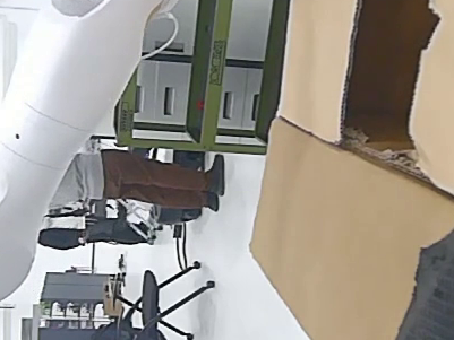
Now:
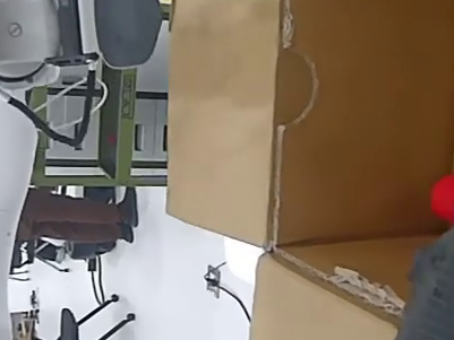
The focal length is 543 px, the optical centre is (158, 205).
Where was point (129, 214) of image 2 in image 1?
[216, 182]
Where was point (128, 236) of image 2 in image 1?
[213, 204]
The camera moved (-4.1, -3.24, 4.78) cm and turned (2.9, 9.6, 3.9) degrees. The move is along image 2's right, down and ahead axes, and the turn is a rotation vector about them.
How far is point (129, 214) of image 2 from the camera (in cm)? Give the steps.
Match in image 1: (216, 182)
Lens distortion: small
Without the rotation = (216, 182) rotated by (-2.9, -9.6, -3.9) degrees = (124, 209)
Parallax in x = 124 - 129 = -5 px, too small to triangulate
Depth ≈ 333.8 cm
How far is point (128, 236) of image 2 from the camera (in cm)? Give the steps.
Match in image 1: (213, 204)
Lens distortion: small
Without the rotation = (213, 204) rotated by (-2.9, -9.6, -3.9) degrees = (123, 231)
Parallax in x = 123 - 128 = -5 px, too small to triangulate
Depth ≈ 338.1 cm
